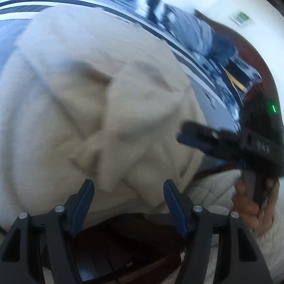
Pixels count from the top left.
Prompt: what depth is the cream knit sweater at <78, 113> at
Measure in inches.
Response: 5.8 inches

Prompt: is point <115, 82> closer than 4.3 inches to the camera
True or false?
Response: False

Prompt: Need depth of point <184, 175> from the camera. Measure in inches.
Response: 9.8 inches

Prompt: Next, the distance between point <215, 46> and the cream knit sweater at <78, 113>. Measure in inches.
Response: 40.7 inches

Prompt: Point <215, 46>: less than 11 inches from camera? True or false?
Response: False

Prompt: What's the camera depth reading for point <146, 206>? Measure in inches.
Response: 7.3 inches

